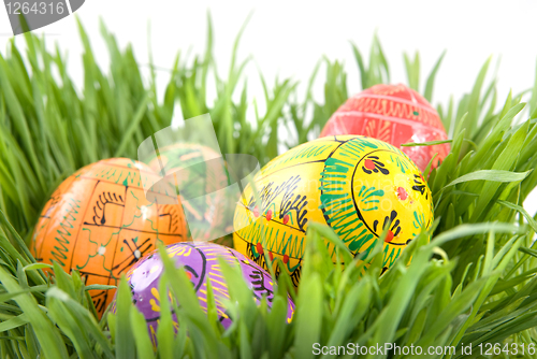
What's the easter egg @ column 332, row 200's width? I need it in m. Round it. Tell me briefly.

Around 0.04 meters across.

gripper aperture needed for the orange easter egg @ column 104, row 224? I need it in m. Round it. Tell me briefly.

Just about 0.04 meters.

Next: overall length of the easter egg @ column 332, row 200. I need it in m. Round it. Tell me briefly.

About 0.06 meters, I think.

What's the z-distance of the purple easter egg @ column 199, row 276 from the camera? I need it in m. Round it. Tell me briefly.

The depth is 0.14 meters.

